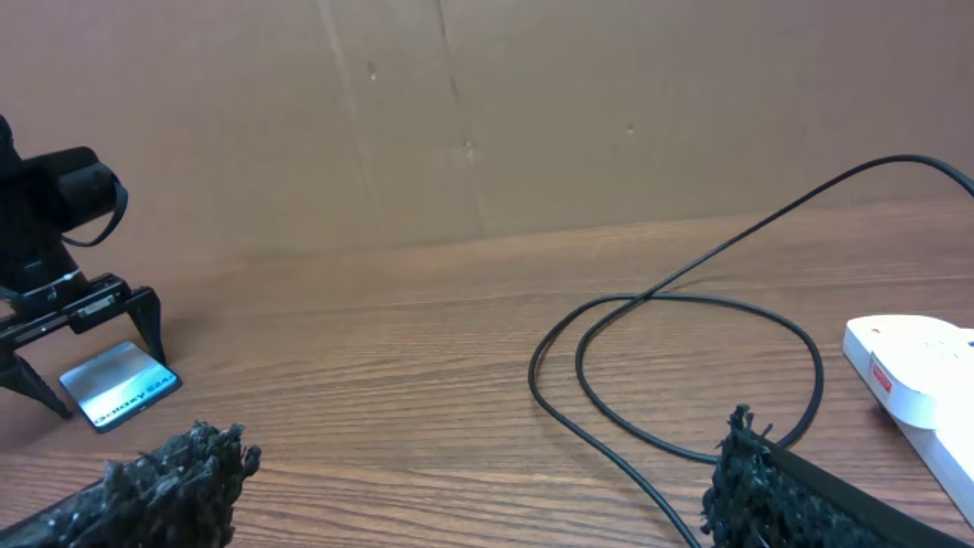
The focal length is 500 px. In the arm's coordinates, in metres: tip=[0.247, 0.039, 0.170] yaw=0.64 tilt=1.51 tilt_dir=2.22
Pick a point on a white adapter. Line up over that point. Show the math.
White adapter: pixel (907, 350)
Going straight down, the gripper lands: below the image
Error right in the image: about 0.213 m
Error up in the image: about 0.151 m
Image right, in the arm's axes = (cos(yaw), sin(yaw)) = (cos(0.64), sin(0.64)) = (0.802, 0.597)
Image up, in the arm's axes = (-sin(yaw), cos(yaw)) = (-0.597, 0.802)
Move = error right * image right + error up * image up = 0.213 * (0.802, 0.597) + 0.151 * (-0.597, 0.802) = (0.081, 0.248) m
New position = tip + move = (0.247, 0.039) + (0.081, 0.248) = (0.328, 0.287) m
Length of the move = sqrt(0.081^2 + 0.248^2) = 0.261 m
Lined up already (within 0.02 m)? 0.261 >= 0.02, so no
